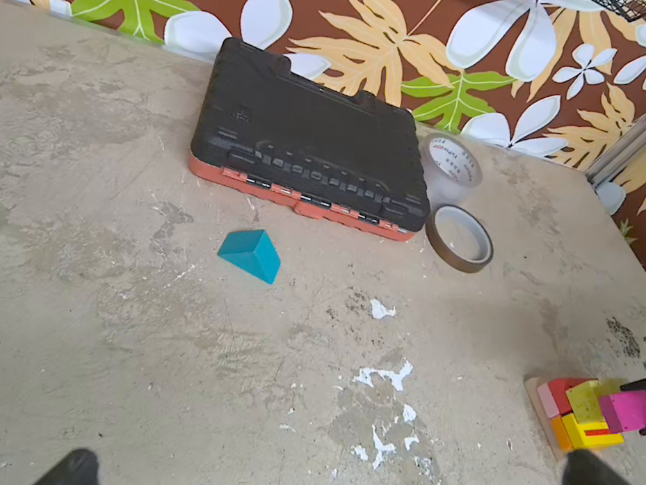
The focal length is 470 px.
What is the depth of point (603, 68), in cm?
77.4
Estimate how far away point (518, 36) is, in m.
0.705
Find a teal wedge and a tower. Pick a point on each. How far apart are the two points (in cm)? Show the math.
Teal wedge: pixel (250, 255), depth ≈ 42.6 cm
Tower: pixel (577, 424), depth ≈ 44.4 cm
Difference in the image plane ≈ 34.2 cm
Depth difference = 44.4 - 42.6 = 1.8 cm
Distance = √(difference in the image plane² + depth difference²) = √(34.2² + 1.8²) = 34.2 cm
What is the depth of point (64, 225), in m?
0.393
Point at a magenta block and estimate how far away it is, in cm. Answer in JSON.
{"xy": [633, 410], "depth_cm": 40.4}
